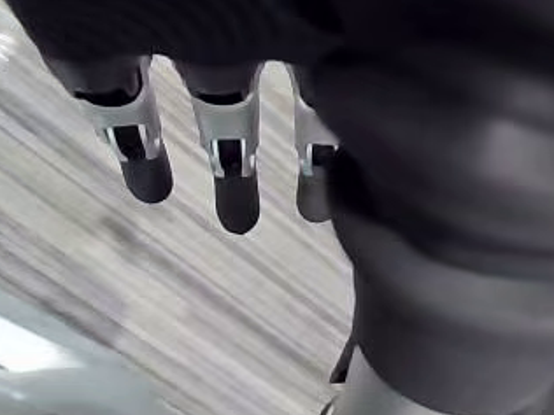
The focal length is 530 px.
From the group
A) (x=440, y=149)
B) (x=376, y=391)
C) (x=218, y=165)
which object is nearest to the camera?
(x=440, y=149)

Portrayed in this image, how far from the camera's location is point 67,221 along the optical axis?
0.553 m

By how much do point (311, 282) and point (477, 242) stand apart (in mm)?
573

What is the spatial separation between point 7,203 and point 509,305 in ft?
1.829

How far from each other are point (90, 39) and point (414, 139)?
61 millimetres

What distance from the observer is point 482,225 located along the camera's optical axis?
0.060m

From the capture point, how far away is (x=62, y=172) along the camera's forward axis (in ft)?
1.848

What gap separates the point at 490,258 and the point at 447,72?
0.076 feet

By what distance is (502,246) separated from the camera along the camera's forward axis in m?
0.061

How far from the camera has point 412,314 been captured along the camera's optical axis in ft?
0.233

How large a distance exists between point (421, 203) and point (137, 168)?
0.451 feet

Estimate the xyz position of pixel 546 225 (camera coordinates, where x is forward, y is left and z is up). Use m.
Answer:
(0.058, -0.030, -0.002)

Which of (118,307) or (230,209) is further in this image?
(118,307)

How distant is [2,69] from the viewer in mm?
567

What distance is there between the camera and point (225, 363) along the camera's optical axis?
572mm

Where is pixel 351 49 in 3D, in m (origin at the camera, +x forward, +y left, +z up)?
(0.064, -0.009, 0.018)

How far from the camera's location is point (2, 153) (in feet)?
1.810

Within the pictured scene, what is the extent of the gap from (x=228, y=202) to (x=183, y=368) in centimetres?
40.5

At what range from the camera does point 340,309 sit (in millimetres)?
626

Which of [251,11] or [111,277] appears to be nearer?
[251,11]

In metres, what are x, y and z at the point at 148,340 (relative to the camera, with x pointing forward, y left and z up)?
(0.546, 0.134, -0.139)

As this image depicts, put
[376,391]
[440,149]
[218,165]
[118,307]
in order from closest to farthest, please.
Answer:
[440,149] < [376,391] < [218,165] < [118,307]

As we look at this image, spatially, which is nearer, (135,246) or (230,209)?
(230,209)
